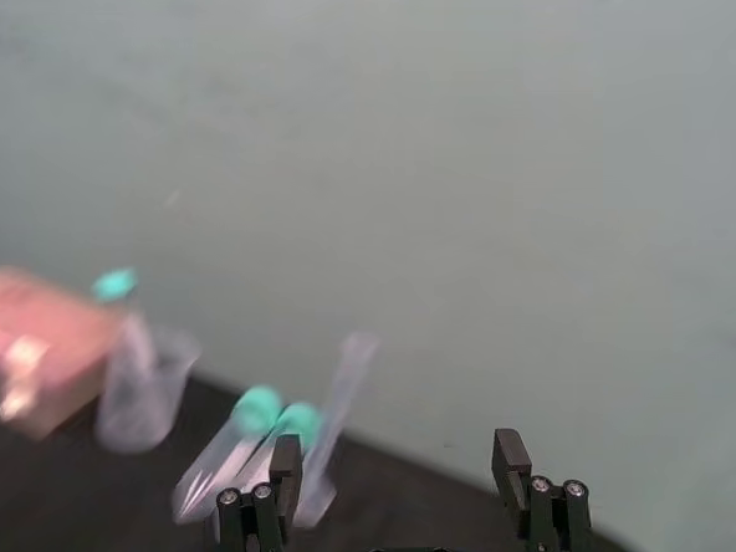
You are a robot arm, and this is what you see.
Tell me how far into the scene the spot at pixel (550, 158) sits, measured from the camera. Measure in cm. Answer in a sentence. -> I'd say 48.4 centimetres.
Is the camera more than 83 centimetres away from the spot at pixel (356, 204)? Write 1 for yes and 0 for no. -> 0
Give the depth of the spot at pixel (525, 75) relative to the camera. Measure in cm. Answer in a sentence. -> It's roughly 46.7 centimetres from the lens.
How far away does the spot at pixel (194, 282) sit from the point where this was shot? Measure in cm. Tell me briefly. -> Approximately 63.4 centimetres.
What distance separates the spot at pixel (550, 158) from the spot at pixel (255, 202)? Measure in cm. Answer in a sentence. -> That's roughly 33.0 centimetres.
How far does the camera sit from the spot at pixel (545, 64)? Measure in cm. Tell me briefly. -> 46.0 centimetres.
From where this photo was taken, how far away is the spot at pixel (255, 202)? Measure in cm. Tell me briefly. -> 58.1 centimetres or so.
